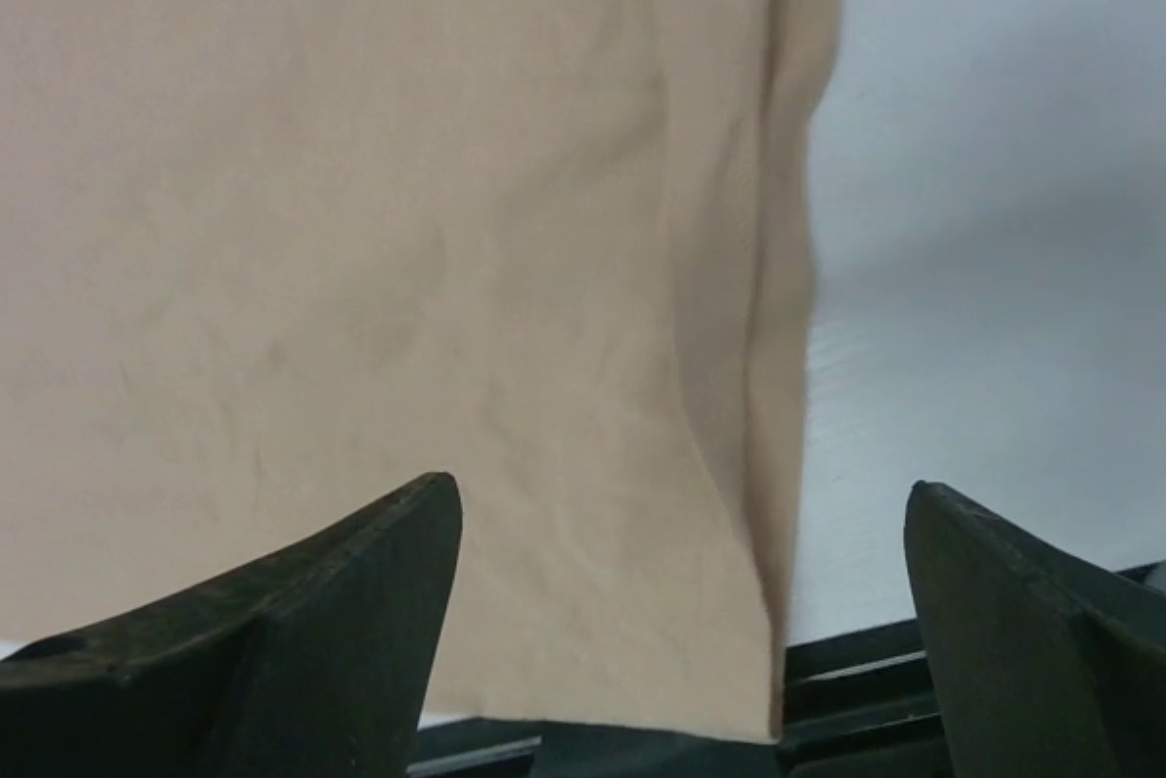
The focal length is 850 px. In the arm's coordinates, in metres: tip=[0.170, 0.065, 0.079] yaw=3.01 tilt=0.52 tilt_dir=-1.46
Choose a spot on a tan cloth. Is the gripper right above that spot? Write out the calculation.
Tan cloth: at (341, 222)
Where the gripper would land: (726, 347)
Error right in the image ≈ -0.104 m
Error up in the image ≈ 0.030 m
Image right, in the arm's axes = (cos(yaw), sin(yaw)) = (cos(3.01), sin(3.01)) = (-0.991, 0.131)
Image up, in the arm's axes = (-sin(yaw), cos(yaw)) = (-0.131, -0.991)
Move = error right × image right + error up × image up = -0.104 × (-0.991, 0.131) + 0.030 × (-0.131, -0.991) = (0.099, -0.043) m
New position = tip + move = (0.170, 0.065) + (0.099, -0.043) = (0.269, 0.022) m
Distance to move = √(0.099² + (-0.043)²) = 0.108 m
Lined up (within 0.02 m)? 0.108 ≥ 0.02, so no
